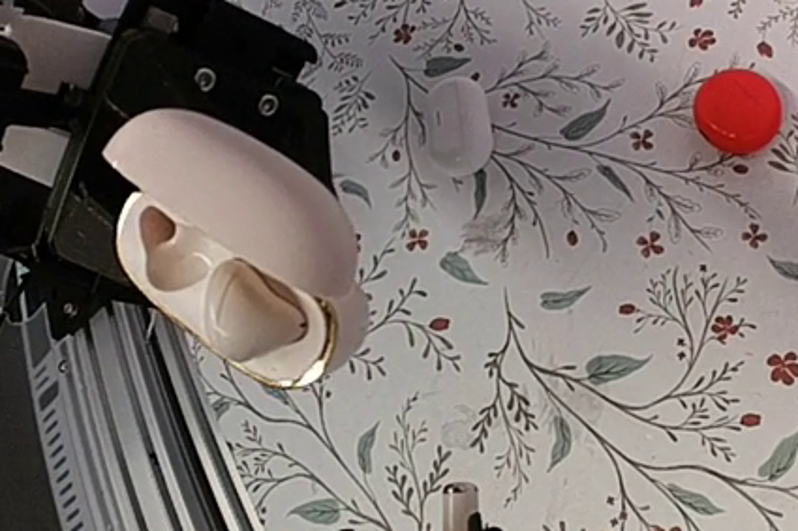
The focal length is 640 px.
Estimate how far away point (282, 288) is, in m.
0.107
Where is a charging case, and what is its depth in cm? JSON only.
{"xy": [224, 205], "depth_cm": 9.6}
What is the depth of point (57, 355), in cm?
46.7
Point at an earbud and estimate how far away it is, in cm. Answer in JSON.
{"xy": [252, 321], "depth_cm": 10.6}
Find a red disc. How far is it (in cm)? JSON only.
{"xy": [736, 106], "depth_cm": 30.2}
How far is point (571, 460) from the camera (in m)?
0.286
